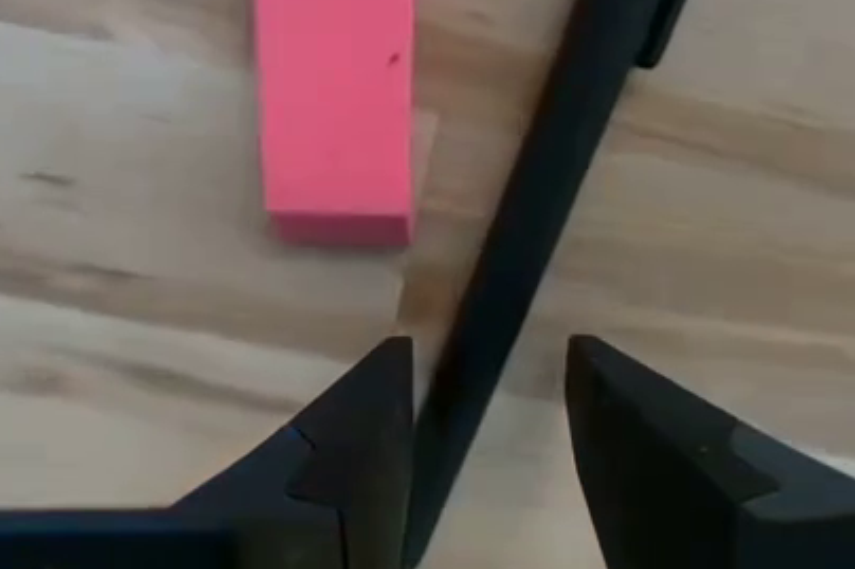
Question: Find the offset of the pink eraser at pixel column 335, row 56 from the fingertip point, expressed in the gripper frame.
Answer: 2.3 centimetres to the left / 4.7 centimetres up / 0.1 centimetres back

Question: how much left or right till im lined up with the black pen at pixel column 557, row 140
Answer: 0.8 centimetres to the right

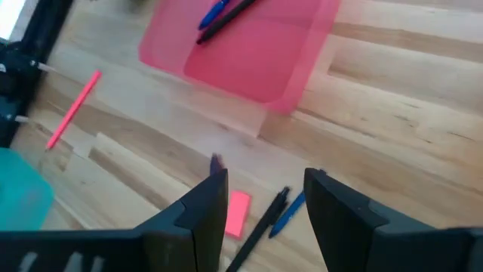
Question: Find the offset of the blue pen at pixel column 287, row 214 from the fingertip point, expressed in the gripper frame.
Answer: 3.1 centimetres to the right / 10.3 centimetres down / 10.7 centimetres forward

Question: how much left or right till im lined up with the pink eraser at pixel column 238, row 213
Answer: 1.9 centimetres to the left

